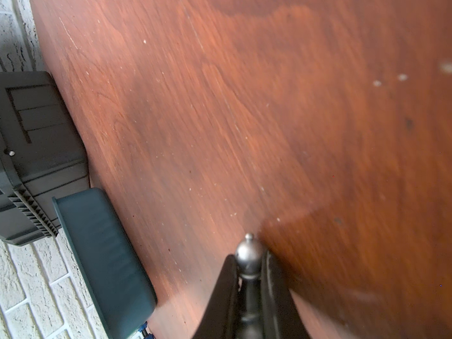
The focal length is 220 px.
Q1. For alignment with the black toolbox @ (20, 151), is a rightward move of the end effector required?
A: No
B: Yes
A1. A

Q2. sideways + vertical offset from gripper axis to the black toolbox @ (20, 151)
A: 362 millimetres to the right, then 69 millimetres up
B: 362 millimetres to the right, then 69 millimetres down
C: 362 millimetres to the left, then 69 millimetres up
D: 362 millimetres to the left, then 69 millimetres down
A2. D

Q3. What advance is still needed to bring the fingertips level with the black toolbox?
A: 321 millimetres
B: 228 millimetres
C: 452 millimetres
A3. B

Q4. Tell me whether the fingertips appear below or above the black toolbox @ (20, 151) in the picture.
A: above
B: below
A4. B

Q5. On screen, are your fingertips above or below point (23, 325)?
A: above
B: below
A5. A

